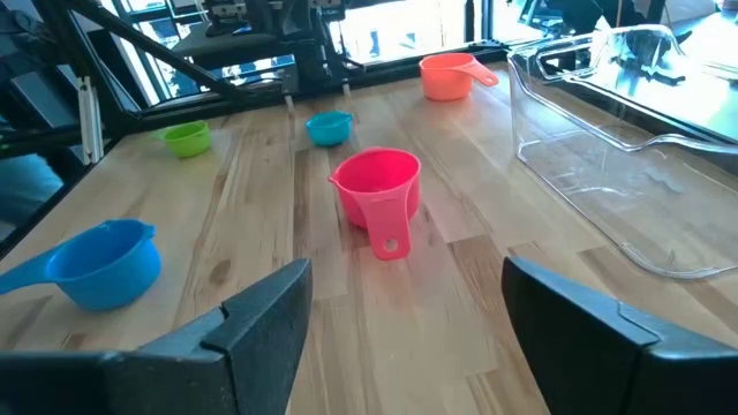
Question: If this image were projected onto a see-through screen, is the blue measuring cup at [90, 274] on the left or right for viewers on the projector's side?
Answer: left

Question: To back off from the blue measuring cup at [90, 274], should the gripper head right or left in the camera's view?
Answer: right

Question: Which of the blue measuring cup at [90, 274] or the red cup at [375, 180] would a wiper moving upward from the image's bottom border reach sooner?
Answer: the blue measuring cup

